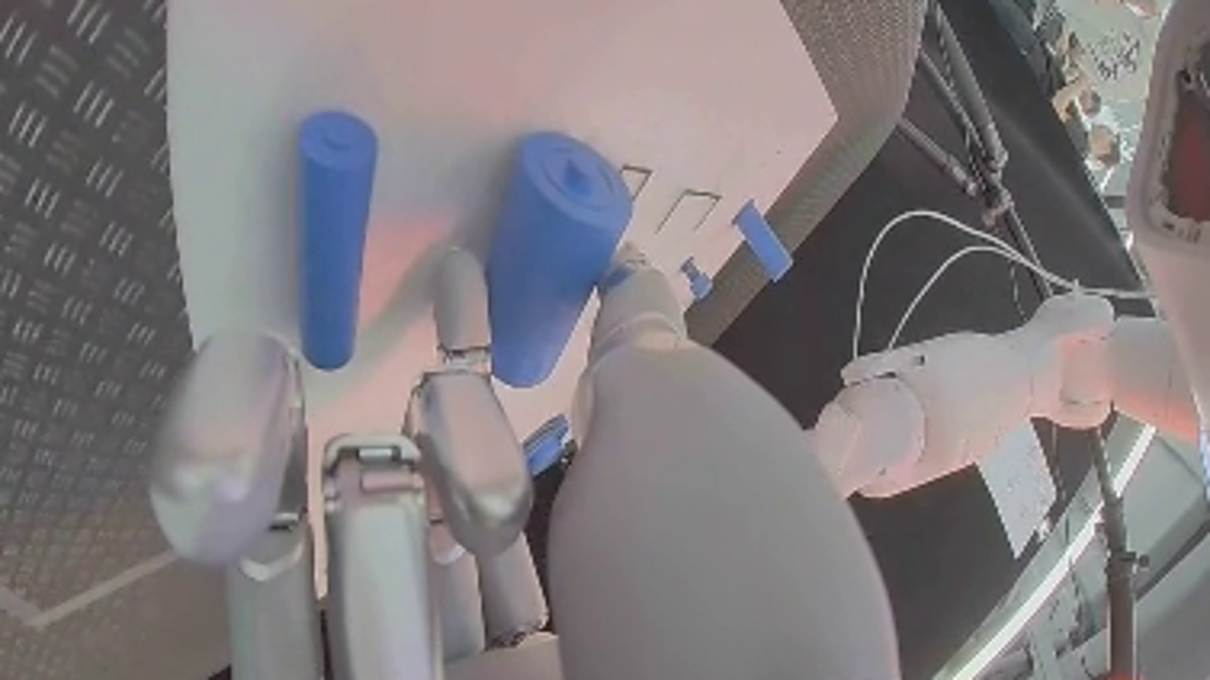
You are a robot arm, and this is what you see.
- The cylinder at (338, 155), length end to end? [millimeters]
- That's around 49 mm.
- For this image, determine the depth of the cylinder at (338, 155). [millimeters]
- Depth: 64 mm.
